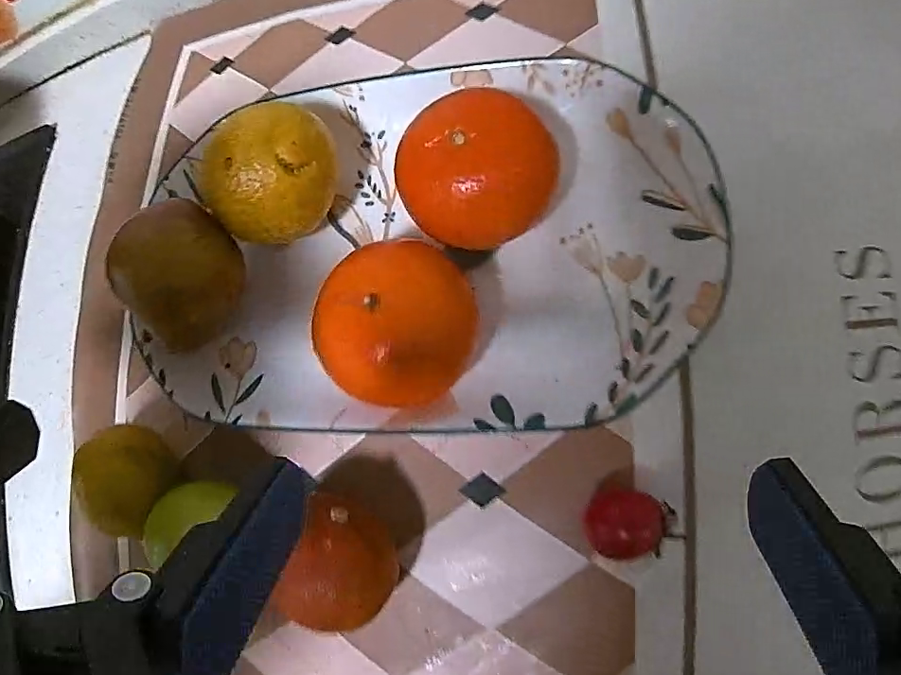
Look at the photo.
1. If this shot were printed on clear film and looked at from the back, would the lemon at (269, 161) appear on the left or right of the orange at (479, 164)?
Right
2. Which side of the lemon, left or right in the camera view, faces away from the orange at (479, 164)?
Left
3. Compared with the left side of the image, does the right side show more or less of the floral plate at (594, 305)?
More
